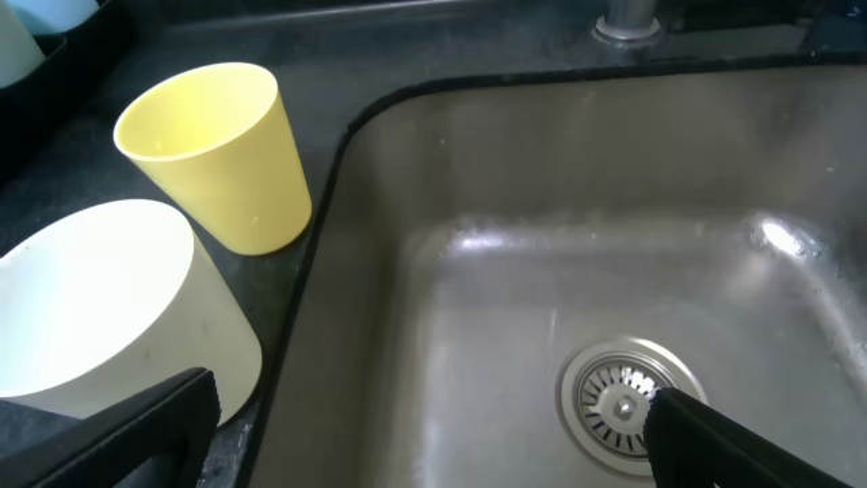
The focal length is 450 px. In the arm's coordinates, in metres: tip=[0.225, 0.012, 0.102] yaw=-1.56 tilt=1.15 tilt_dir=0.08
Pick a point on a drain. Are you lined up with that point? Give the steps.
Drain: pixel (618, 372)
Spot straight below the gripper: below the image
Error right in the image ≈ 0.121 m
Error up in the image ≈ 0.117 m
Image right, in the arm's axes = (cos(yaw), sin(yaw)) = (cos(-1.56), sin(-1.56)) = (0.011, -1.000)
Image up, in the arm's axes = (-sin(yaw), cos(yaw)) = (1.000, 0.011)
Move = error right × image right + error up × image up = 0.121 × (0.011, -1.000) + 0.117 × (1.000, 0.011) = (0.118, -0.120) m
New position = tip + move = (0.225, 0.012) + (0.118, -0.120) = (0.343, -0.108) m
Distance to move = √(0.118² + (-0.120)²) = 0.168 m
Lined up (within 0.02 m)? 0.168 ≥ 0.02, so no
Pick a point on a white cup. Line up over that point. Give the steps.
White cup: pixel (122, 313)
Spot straight below the gripper: below the image
Error right in the image ≈ -0.102 m
Error up in the image ≈ 0.030 m
Image right, in the arm's axes = (cos(yaw), sin(yaw)) = (cos(-1.56), sin(-1.56)) = (0.011, -1.000)
Image up, in the arm's axes = (-sin(yaw), cos(yaw)) = (1.000, 0.011)
Move = error right × image right + error up × image up = -0.102 × (0.011, -1.000) + 0.030 × (1.000, 0.011) = (0.029, 0.102) m
New position = tip + move = (0.225, 0.012) + (0.029, 0.102) = (0.254, 0.114) m
Distance to move = √(0.029² + 0.102²) = 0.106 m
Lined up before the move (within 0.02 m)? 0.106 ≥ 0.02, so no
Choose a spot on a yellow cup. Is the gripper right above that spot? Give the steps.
Yellow cup: pixel (203, 133)
Spot straight below the gripper: below the image
Error right in the image ≈ -0.137 m
Error up in the image ≈ 0.159 m
Image right, in the arm's axes = (cos(yaw), sin(yaw)) = (cos(-1.56), sin(-1.56)) = (0.011, -1.000)
Image up, in the arm's axes = (-sin(yaw), cos(yaw)) = (1.000, 0.011)
Move = error right × image right + error up × image up = -0.137 × (0.011, -1.000) + 0.159 × (1.000, 0.011) = (0.157, 0.139) m
New position = tip + move = (0.225, 0.012) + (0.157, 0.139) = (0.382, 0.151) m
Distance to move = √(0.157² + 0.139²) = 0.210 m
Lined up (within 0.02 m)? 0.210 ≥ 0.02, so no
